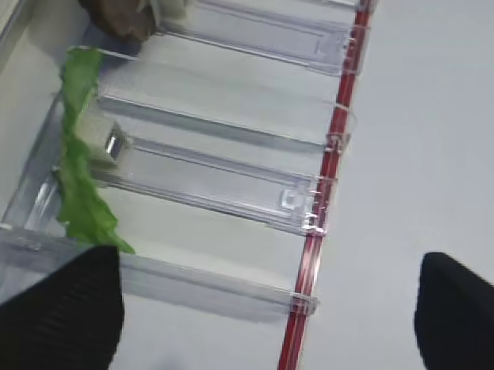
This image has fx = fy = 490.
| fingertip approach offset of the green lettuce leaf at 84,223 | 13.0 centimetres. |
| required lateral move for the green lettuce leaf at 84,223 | Left. |
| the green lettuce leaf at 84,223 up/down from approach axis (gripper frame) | Down 5.3 centimetres. |
